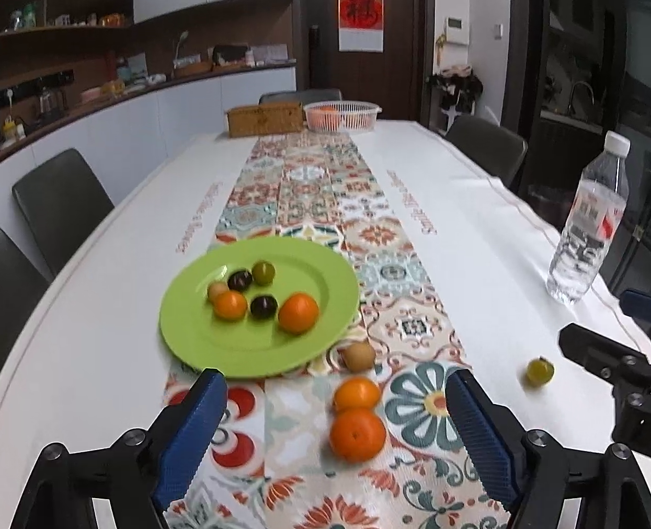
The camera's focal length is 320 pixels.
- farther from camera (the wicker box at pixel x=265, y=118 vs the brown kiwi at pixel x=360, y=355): the wicker box
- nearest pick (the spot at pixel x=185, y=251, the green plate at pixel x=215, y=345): the green plate at pixel x=215, y=345
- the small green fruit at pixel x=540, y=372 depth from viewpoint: 0.234 m
